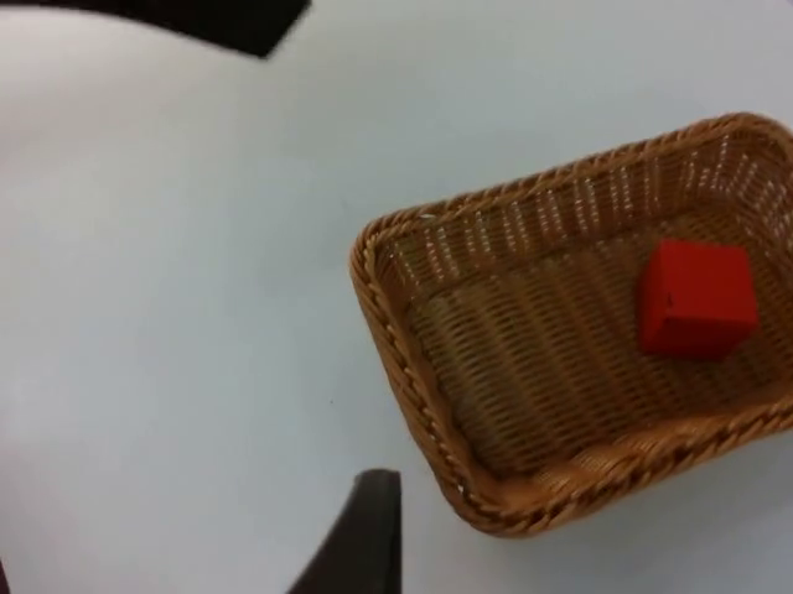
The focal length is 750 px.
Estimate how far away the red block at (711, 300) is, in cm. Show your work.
Actual size: about 6.4 cm
Edge pixels: (638, 295), (757, 304)
Apparent size = sqrt((757 - 638)^2 + (304 - 295)^2) = 119 px
Distance = focal length * actual size / apparent size = 750 * 6.4 / 119 = 40.3 cm
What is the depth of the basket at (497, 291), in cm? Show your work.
Actual size: about 18.7 cm
Edge pixels: (560, 167), (654, 482)
Apparent size = sqrt((654 - 560)^2 + (482 - 167)^2) = 329 px
Distance = focal length * actual size / apparent size = 750 * 18.7 / 329 = 42.6 cm
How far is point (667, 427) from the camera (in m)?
0.405
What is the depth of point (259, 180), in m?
0.518
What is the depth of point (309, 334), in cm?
46.4
